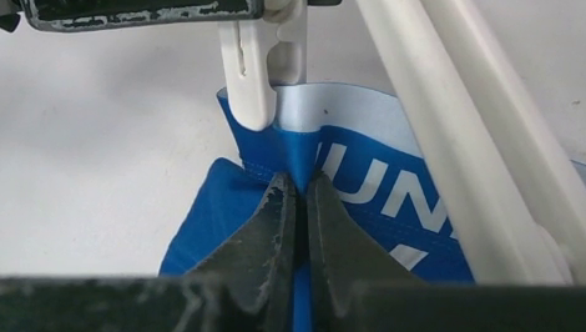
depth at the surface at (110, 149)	37.2 cm
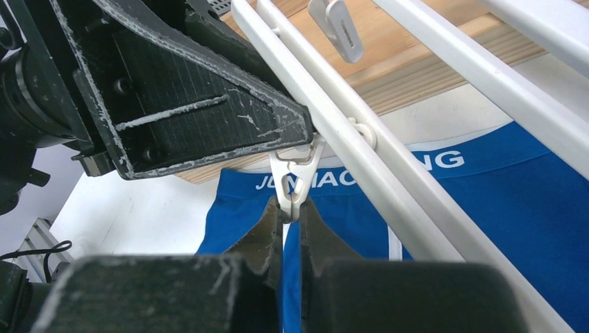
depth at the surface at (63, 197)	65.5 cm
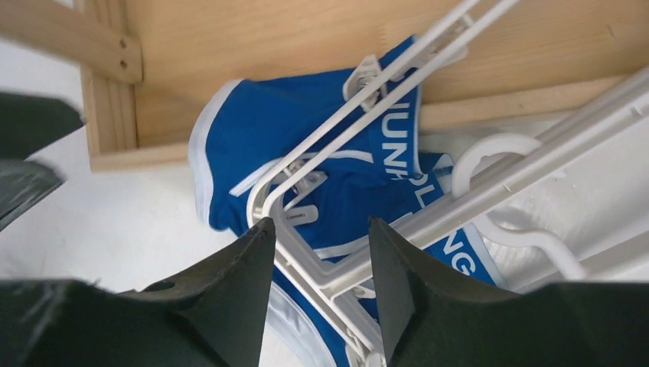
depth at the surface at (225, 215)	31.7 cm
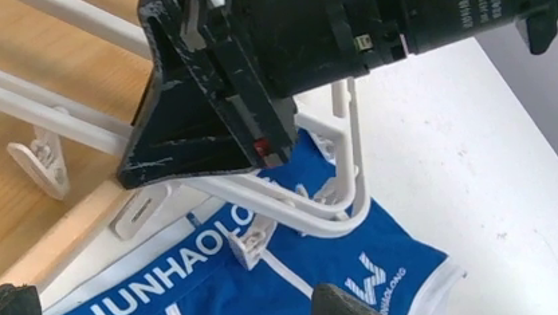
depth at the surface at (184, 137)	28.4 cm
